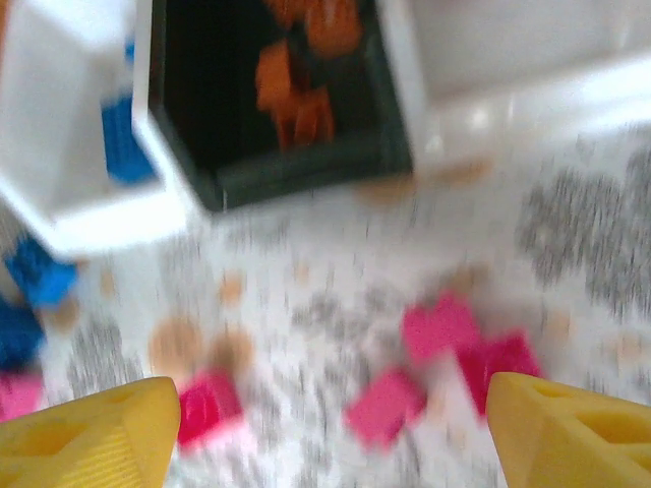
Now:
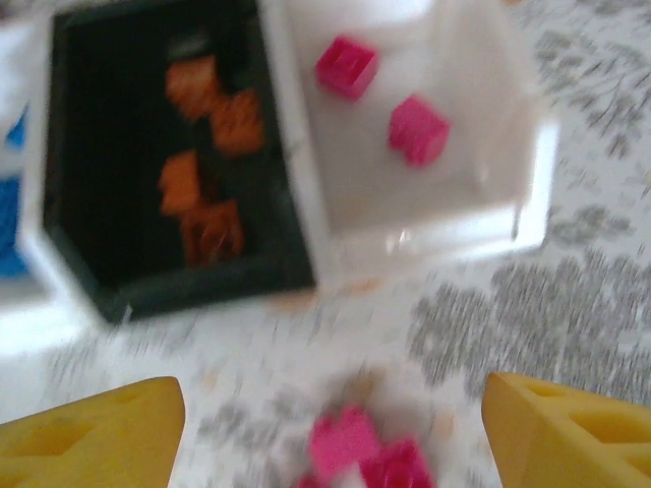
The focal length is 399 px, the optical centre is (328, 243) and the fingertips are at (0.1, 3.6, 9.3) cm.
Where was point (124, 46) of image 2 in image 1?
out of view
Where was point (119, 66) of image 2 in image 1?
out of view
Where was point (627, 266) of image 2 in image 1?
out of view
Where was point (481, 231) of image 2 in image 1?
[615, 90]
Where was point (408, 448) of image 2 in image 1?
[513, 339]
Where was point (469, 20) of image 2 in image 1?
out of view
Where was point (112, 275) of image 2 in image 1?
[210, 159]
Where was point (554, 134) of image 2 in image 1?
out of view
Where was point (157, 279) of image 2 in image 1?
[251, 162]
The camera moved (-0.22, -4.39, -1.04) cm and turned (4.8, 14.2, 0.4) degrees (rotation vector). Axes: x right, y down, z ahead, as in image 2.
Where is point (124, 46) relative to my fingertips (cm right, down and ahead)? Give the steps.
In image 1: out of view, so can't triangulate
Estimated depth: about 24.4 cm
Right of the camera: about -12.7 cm
Down from the camera: about -12.3 cm
Offset = (right, down, depth) - fingertips = (-12.7, -12.3, 24.4) - (0.1, 3.6, 9.3) = (-12.8, -15.9, 15.1) cm
If I closed now, would that point be between the fingertips? no
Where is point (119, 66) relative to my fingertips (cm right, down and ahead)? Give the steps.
In image 1: out of view, so can't triangulate
Estimated depth: about 25.6 cm
Right of the camera: about -13.6 cm
Down from the camera: about -11.5 cm
Offset = (right, down, depth) - fingertips = (-13.6, -11.5, 25.6) - (0.1, 3.6, 9.3) = (-13.7, -15.1, 16.3) cm
If I closed now, would that point be between the fingertips? no
